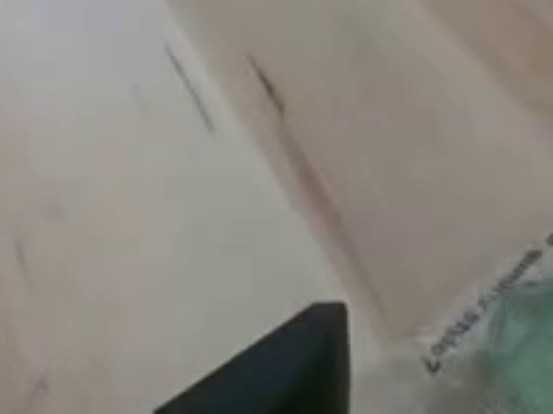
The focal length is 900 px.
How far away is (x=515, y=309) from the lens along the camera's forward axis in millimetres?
123

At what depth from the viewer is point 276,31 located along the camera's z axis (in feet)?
0.56

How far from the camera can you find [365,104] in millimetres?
156

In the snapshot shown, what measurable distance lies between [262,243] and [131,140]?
3.2 centimetres

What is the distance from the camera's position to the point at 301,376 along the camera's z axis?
0.08 meters

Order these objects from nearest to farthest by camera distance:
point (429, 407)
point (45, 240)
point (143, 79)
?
point (429, 407) → point (45, 240) → point (143, 79)

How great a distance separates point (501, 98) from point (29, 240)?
0.08 meters

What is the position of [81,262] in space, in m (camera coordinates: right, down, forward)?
(-0.027, 0.008, 0.137)

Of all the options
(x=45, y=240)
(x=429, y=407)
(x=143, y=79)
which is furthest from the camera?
(x=143, y=79)

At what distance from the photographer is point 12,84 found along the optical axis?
167mm

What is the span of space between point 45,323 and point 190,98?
1.92 inches

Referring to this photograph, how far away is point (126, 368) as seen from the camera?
124mm

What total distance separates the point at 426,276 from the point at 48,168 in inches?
2.50

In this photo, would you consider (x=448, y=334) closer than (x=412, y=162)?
Yes

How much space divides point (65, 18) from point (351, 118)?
6.2cm

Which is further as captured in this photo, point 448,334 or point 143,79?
point 143,79

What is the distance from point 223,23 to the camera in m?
0.18

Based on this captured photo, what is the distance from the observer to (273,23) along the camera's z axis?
0.573 feet

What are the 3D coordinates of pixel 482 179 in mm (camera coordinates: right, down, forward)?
(33, -4, 141)

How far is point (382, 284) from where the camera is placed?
0.13 meters

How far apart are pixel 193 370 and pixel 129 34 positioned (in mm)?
77

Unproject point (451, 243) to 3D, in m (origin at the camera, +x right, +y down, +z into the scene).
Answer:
(0.026, 0.005, 0.133)

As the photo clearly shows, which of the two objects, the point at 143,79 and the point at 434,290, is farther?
the point at 143,79
